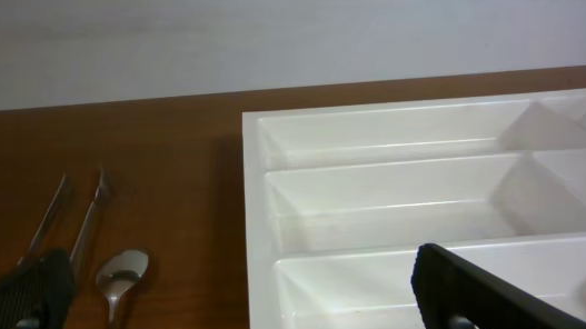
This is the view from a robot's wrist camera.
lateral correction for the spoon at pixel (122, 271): Left 104 millimetres
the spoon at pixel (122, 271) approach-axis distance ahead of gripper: 153 millimetres
